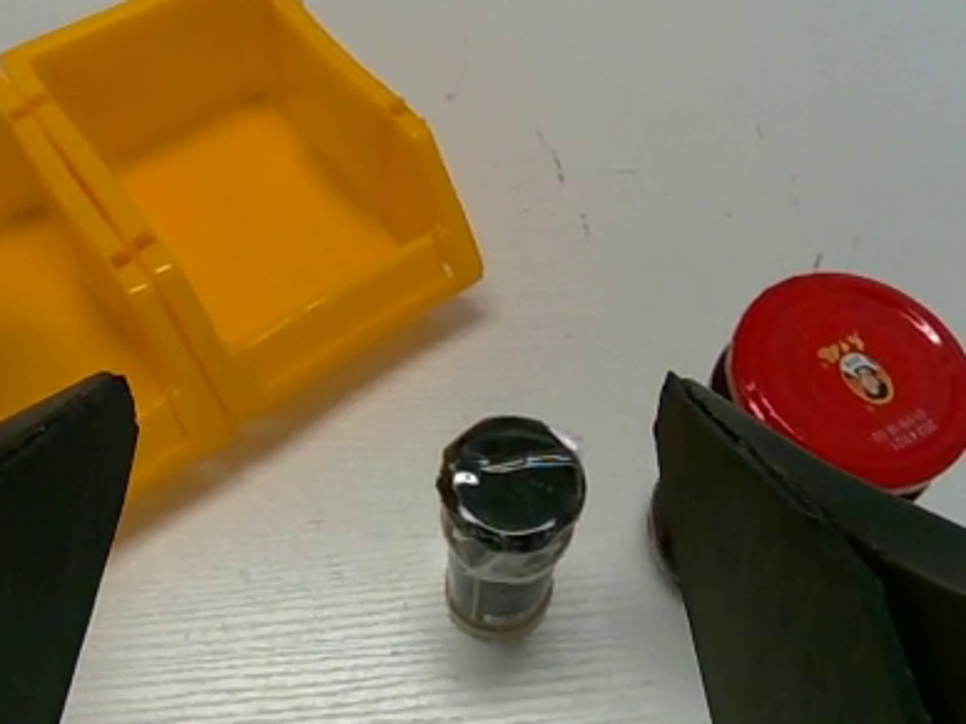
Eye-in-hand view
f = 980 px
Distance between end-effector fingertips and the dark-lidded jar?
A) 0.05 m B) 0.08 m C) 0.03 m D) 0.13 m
D
